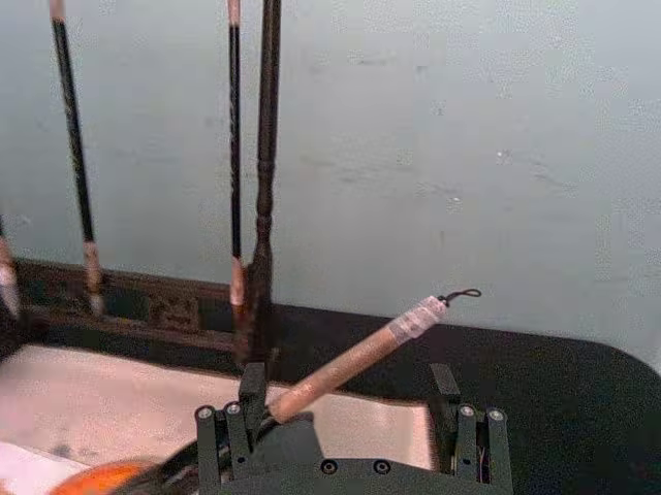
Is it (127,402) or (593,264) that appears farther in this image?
(593,264)

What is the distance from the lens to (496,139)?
42.2cm

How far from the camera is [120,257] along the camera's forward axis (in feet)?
1.769

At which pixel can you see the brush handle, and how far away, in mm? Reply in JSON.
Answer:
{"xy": [351, 364], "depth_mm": 228}

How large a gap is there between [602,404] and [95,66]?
636mm

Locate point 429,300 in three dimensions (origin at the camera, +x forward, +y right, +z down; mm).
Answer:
(229, 57, 30)

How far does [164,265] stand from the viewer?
53.1cm

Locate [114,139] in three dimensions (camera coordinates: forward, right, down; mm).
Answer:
(485, -257, -130)

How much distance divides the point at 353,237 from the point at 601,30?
1.028ft

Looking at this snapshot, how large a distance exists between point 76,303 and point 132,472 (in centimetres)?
16.4

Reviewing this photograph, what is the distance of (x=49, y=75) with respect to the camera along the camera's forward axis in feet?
1.538

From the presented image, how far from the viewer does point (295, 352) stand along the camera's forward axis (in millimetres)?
426

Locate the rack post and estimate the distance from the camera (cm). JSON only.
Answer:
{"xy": [266, 186], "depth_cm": 29.1}

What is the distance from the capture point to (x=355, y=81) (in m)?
0.422

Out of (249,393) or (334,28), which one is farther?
(334,28)

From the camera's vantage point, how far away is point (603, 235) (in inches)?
17.31

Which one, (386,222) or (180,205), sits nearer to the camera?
(386,222)

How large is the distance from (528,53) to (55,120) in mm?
534

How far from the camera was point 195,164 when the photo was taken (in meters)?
0.480
